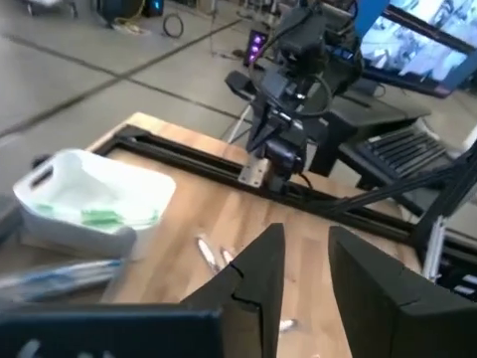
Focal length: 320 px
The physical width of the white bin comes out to twenty-one centimetres.
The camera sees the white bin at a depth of fifty-seven centimetres.
